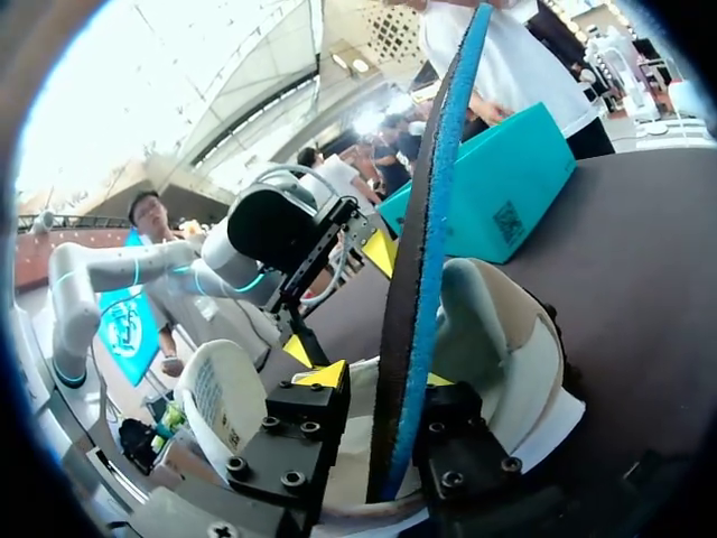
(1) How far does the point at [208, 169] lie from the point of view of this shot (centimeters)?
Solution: I'd estimate 457.6 cm.
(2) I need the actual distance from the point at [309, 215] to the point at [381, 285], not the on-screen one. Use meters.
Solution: Roughly 0.345 m.
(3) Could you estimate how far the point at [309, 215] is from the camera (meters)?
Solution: The camera is 0.214 m from the point at [309, 215].
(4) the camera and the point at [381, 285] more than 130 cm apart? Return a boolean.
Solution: false
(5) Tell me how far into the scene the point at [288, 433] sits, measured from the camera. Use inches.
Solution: I'd estimate 2.3 in.
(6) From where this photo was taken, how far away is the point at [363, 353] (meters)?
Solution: Maybe 0.341 m.
